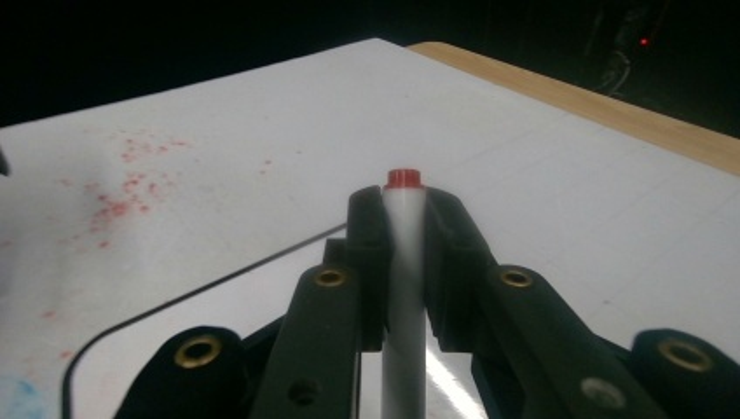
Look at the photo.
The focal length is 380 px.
Of the white marker seen at x=404, y=262 and the surface at x=602, y=147, nearest the camera position is the white marker seen at x=404, y=262.
Of the surface at x=414, y=220 and the surface at x=123, y=351, nearest the camera position is the surface at x=414, y=220.
Of the surface at x=575, y=65 and the surface at x=290, y=388, nearest the camera position is the surface at x=290, y=388.
